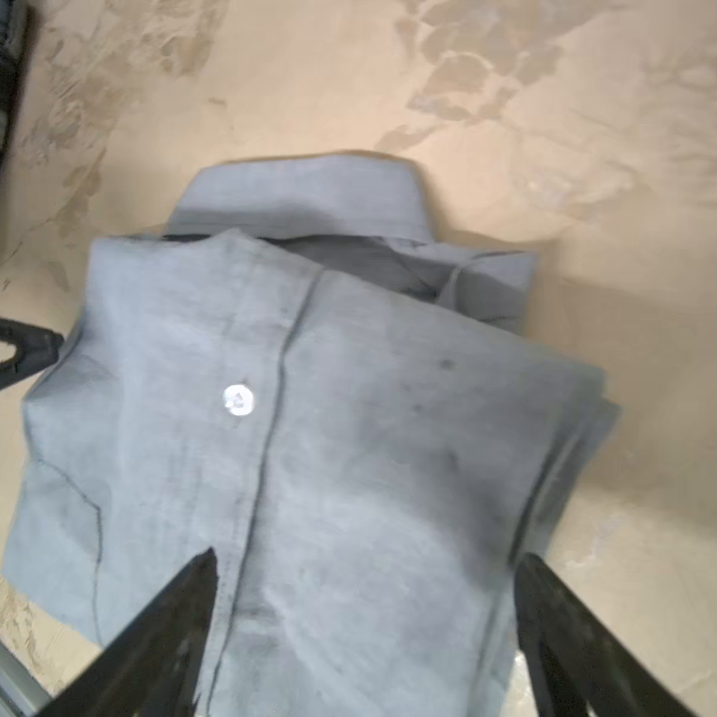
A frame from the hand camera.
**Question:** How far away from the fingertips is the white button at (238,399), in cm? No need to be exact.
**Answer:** It's 9 centimetres.

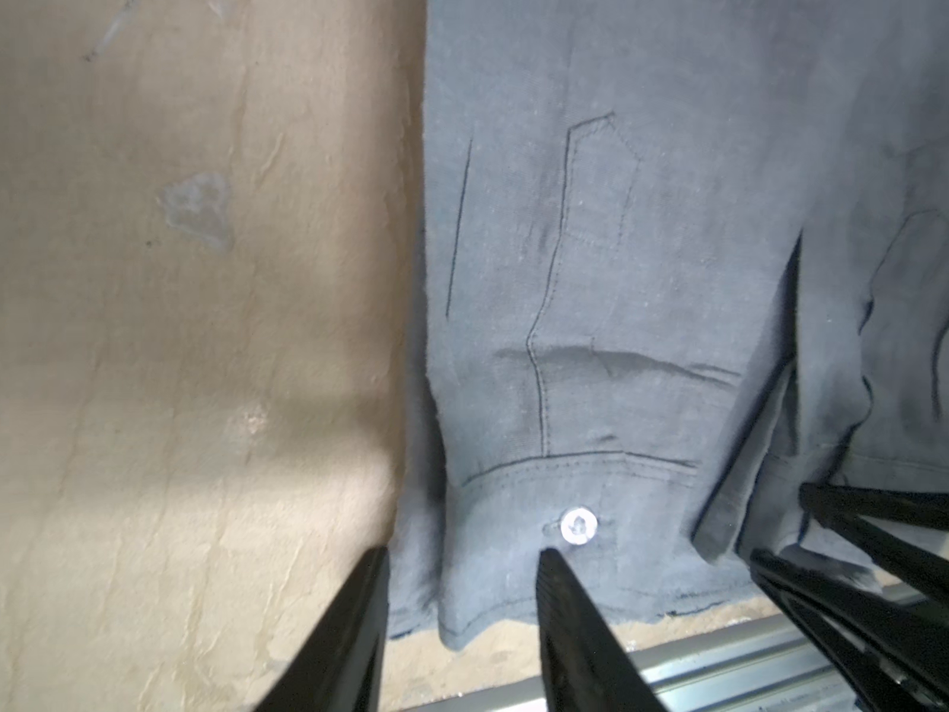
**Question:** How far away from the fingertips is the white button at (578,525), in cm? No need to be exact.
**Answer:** It's 6 centimetres.

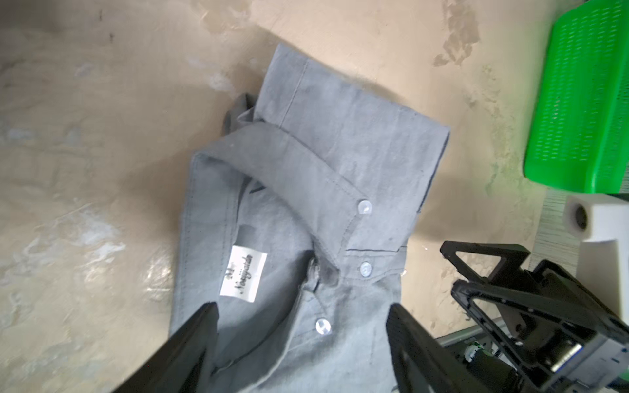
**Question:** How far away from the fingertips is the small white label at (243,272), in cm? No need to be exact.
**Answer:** It's 7 centimetres.

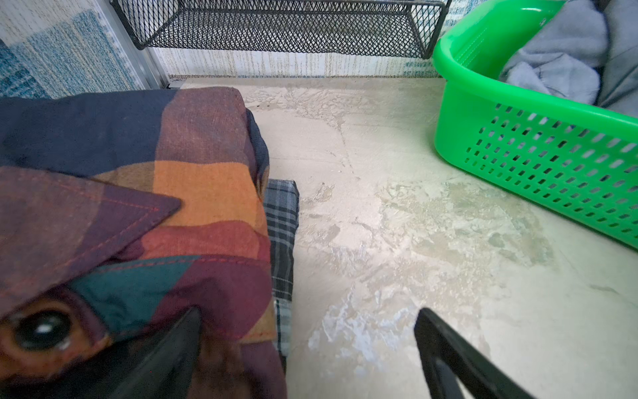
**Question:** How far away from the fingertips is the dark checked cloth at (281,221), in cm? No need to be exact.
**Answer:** It's 8 centimetres.

